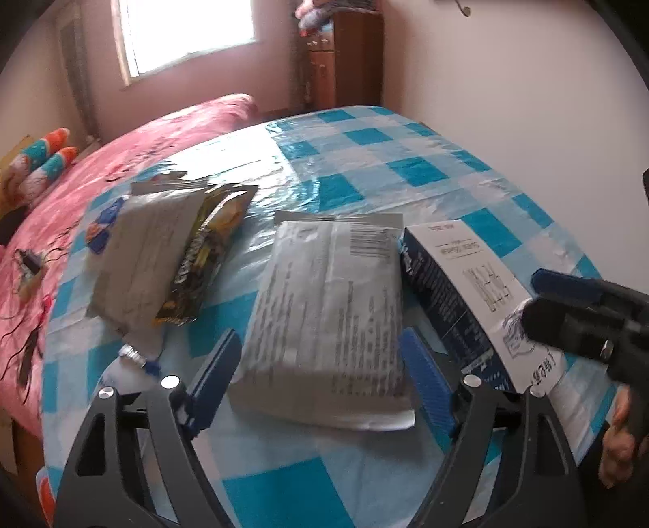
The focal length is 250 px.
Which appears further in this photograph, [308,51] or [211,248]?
[308,51]

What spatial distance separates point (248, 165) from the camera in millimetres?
286

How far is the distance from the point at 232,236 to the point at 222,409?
13.5 centimetres

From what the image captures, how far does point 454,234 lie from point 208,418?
16.4 centimetres

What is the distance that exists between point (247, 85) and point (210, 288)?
2546mm

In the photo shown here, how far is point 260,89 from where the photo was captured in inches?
76.86

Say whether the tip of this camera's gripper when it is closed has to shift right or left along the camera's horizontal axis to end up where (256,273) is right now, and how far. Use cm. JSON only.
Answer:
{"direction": "left", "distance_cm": 4.7}

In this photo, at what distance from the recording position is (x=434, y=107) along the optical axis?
86.1cm

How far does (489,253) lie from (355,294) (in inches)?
3.72

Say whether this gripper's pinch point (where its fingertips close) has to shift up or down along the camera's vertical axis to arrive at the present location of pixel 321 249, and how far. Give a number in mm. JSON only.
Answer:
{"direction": "up", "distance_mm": 45}

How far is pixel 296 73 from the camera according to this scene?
1.844 metres

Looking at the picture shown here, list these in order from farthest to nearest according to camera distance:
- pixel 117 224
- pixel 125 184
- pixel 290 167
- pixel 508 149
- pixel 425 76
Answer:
pixel 425 76, pixel 508 149, pixel 125 184, pixel 290 167, pixel 117 224

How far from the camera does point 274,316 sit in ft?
0.424

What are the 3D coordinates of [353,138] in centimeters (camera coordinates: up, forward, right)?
(18.0, 31.9, 4.6)

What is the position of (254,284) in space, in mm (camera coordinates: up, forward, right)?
(-14, 170, -47)

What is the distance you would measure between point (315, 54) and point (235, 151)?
68.43 inches

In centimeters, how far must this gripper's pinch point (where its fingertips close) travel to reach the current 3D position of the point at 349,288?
2.7

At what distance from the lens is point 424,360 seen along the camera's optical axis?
0.276ft

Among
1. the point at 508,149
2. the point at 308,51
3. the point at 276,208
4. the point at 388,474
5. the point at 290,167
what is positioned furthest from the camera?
the point at 308,51

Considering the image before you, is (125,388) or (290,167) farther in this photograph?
(290,167)

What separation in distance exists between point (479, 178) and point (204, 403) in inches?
13.10

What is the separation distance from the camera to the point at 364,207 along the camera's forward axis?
0.215m

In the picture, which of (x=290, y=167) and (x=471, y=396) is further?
(x=290, y=167)

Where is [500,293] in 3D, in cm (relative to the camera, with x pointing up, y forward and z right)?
(-1.6, 11.3, 10.1)

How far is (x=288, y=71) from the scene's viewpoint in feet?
6.108

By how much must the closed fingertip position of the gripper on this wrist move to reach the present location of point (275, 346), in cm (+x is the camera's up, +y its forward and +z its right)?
(-0.6, -1.0, -2.3)

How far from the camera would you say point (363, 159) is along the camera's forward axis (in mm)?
277
